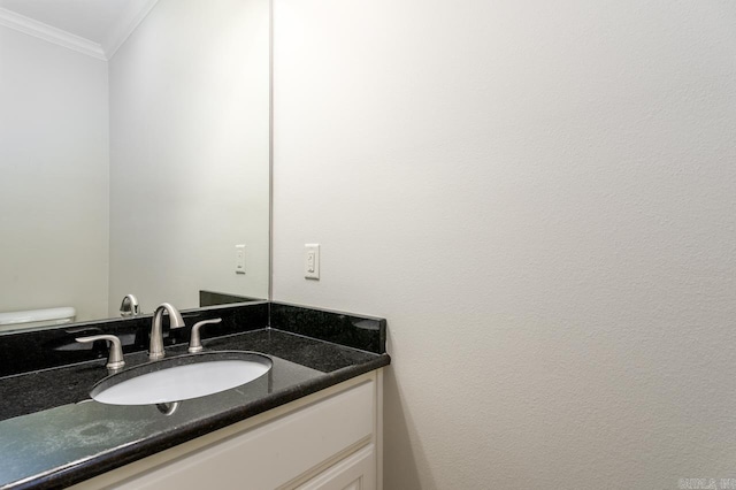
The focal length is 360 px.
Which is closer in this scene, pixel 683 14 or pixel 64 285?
pixel 683 14

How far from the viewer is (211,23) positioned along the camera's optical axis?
1412 mm

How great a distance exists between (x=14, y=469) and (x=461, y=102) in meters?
1.04

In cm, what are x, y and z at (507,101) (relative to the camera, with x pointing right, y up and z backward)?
(32, 32, -82)

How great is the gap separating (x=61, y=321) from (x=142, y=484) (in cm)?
60

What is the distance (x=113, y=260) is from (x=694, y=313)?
4.51 ft

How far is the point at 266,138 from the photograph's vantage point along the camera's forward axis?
140 centimetres

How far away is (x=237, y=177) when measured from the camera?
4.70 ft

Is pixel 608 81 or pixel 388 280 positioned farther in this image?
pixel 388 280

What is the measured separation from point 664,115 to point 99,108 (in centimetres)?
135

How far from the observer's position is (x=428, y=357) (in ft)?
3.10

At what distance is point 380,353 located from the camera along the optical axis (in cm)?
101

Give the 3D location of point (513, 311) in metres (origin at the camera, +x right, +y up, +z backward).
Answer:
(0.32, -0.15, -0.80)

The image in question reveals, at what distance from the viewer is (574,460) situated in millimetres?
728

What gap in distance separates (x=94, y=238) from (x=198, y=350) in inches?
16.9

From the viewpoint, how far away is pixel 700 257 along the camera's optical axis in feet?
1.99

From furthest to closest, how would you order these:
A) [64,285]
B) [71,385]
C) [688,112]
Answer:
[64,285] > [71,385] > [688,112]

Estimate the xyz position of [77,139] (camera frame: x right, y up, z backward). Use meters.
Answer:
(-0.80, 0.29, -0.99)

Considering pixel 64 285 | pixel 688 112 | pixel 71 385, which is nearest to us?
pixel 688 112

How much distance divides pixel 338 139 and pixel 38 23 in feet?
2.67

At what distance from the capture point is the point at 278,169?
136cm

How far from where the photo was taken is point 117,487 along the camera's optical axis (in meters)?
0.55

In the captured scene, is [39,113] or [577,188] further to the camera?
[39,113]
